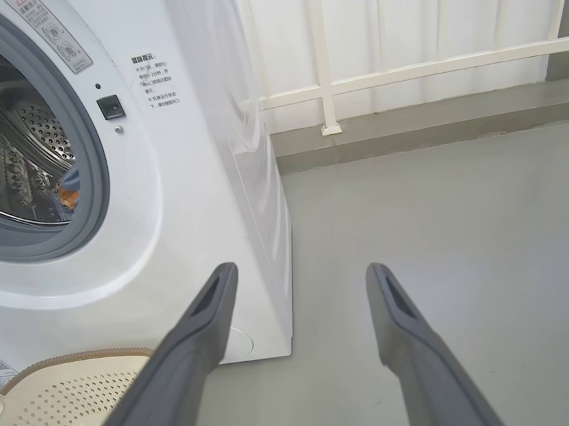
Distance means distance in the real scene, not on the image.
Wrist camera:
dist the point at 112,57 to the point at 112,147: 4 inches
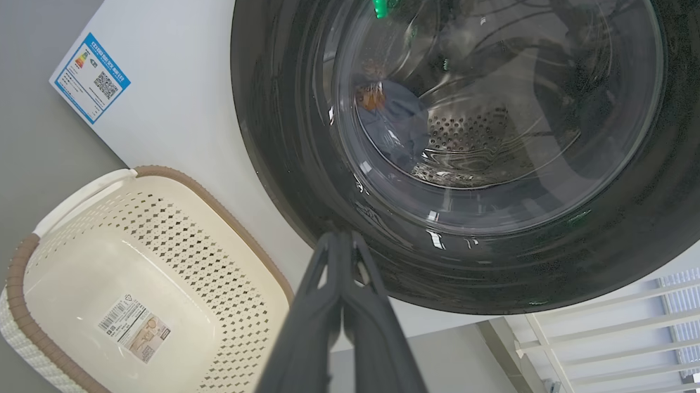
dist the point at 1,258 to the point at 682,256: 28 inches
